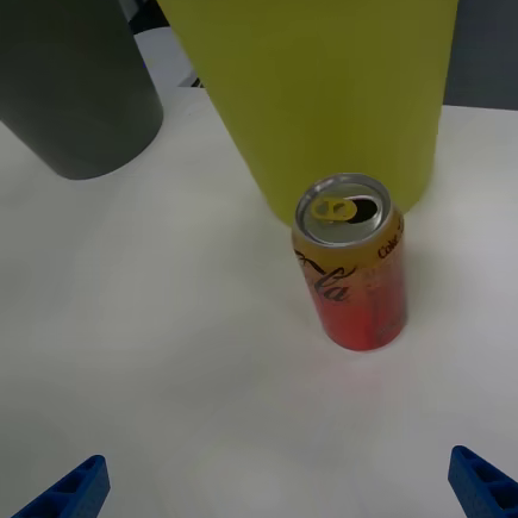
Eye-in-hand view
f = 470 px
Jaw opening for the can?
0.059 m
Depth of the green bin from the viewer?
0.257 m
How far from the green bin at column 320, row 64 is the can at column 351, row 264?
0.114 m
